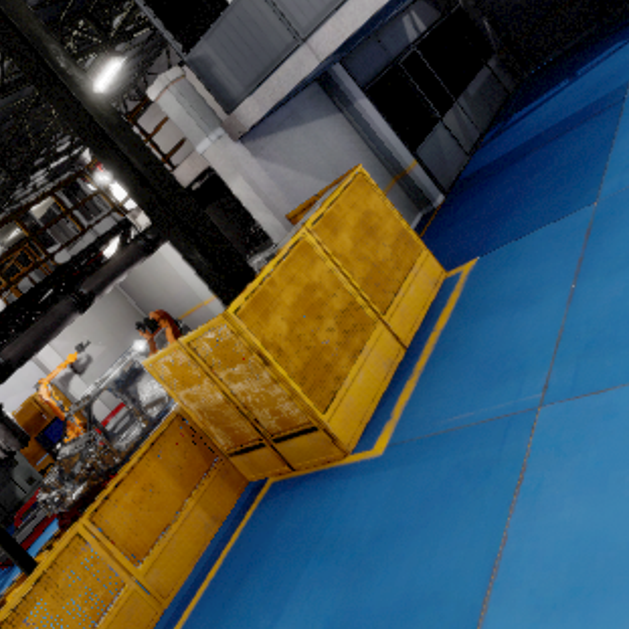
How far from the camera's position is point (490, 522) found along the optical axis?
5.33 metres

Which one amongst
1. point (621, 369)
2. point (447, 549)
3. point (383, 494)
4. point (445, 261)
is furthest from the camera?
point (445, 261)

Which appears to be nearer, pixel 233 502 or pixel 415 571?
pixel 415 571

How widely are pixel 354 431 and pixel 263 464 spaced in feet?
4.84

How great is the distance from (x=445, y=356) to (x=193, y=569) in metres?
4.07

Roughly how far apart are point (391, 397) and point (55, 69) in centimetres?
563

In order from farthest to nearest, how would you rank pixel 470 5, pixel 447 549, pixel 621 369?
1. pixel 470 5
2. pixel 621 369
3. pixel 447 549

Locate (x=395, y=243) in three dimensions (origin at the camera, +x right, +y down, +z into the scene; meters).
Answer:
(1.19, -1.11, 9.91)

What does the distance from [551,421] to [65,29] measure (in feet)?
52.1

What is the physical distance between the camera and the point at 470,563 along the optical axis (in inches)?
202

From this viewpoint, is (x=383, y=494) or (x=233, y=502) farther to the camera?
(x=233, y=502)

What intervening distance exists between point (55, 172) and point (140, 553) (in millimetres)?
26497

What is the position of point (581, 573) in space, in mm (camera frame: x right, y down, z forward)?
(1672, 1624, 4413)

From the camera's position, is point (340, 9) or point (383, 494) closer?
point (383, 494)

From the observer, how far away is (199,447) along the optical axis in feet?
28.8

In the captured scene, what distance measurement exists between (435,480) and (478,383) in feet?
4.44

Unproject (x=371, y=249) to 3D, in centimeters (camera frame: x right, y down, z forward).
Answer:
(79, -97, 946)

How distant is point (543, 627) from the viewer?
4281mm

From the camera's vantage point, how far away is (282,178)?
11.8m

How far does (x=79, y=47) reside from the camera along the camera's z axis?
17.9 m

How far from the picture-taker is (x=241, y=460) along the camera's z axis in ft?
29.2

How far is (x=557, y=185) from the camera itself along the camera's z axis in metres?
10.4

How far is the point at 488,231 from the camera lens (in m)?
10.8
